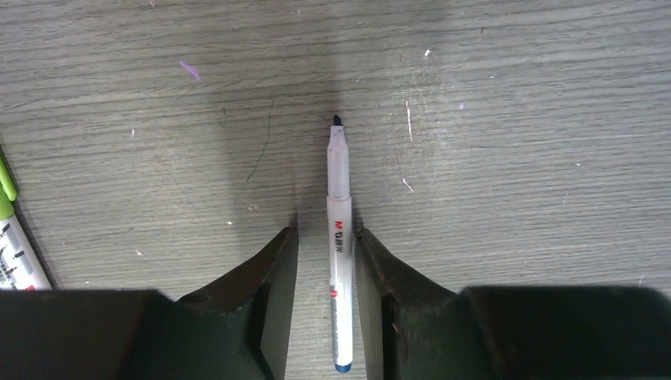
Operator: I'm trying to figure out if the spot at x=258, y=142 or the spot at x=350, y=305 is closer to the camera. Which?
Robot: The spot at x=258, y=142.
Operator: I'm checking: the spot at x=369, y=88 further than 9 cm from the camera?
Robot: Yes.
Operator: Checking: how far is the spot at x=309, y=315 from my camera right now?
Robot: 17.1 cm.
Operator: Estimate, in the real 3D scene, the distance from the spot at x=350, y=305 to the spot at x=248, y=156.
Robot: 8.4 cm.
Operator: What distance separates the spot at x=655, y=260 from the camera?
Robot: 16.5 cm.
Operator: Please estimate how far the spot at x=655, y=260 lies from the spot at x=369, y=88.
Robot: 16.5 cm.
